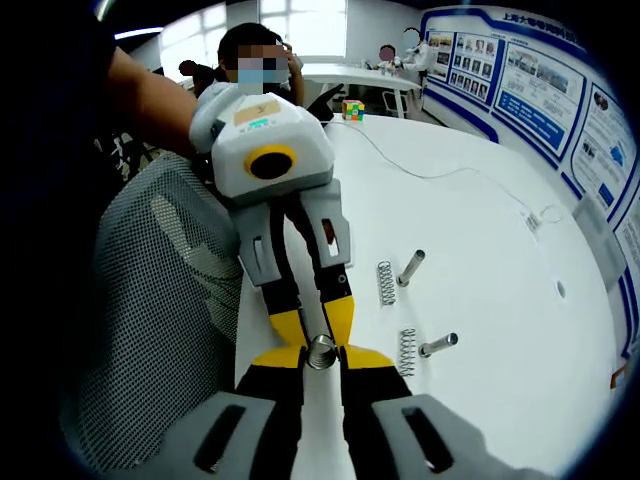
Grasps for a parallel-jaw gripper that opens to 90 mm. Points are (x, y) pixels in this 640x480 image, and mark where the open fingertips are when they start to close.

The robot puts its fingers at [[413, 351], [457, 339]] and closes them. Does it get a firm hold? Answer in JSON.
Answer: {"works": true}

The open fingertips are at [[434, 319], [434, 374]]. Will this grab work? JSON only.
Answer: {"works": true}

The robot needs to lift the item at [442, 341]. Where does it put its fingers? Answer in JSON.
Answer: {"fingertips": [[426, 339], [445, 354]]}

